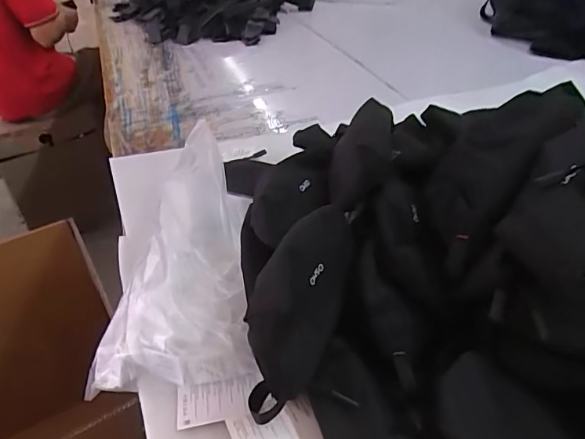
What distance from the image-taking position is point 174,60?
4.390ft

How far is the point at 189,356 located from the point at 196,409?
52mm

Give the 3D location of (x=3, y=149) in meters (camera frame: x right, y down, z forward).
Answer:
(-0.952, -0.231, 1.535)

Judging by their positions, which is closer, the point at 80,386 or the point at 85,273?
the point at 85,273

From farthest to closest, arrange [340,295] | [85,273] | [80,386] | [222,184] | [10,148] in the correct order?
[10,148] > [80,386] > [85,273] > [222,184] > [340,295]

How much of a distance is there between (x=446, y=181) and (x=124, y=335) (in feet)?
1.18

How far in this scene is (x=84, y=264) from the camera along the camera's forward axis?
1008 millimetres

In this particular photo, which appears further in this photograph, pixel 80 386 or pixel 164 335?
pixel 80 386

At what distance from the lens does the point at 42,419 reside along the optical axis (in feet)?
3.67

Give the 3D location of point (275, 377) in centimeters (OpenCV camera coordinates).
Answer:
(-1.5, 14.2, 42.0)

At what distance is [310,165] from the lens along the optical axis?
58.5 centimetres

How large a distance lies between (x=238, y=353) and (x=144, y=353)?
0.305 ft

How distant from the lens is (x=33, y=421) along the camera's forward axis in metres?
1.12

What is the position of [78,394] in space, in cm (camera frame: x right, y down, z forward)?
(-52.5, 42.9, 114.0)

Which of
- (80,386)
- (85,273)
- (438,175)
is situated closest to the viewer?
(438,175)

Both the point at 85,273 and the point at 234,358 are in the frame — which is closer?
the point at 234,358

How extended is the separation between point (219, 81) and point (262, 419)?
0.85 metres

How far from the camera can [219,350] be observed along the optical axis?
45.0 cm

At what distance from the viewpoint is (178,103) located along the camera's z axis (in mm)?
1005

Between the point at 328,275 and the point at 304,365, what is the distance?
83mm

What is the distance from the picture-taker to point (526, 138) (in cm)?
44.3

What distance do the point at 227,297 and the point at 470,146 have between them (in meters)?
0.29

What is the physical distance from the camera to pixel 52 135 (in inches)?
65.12
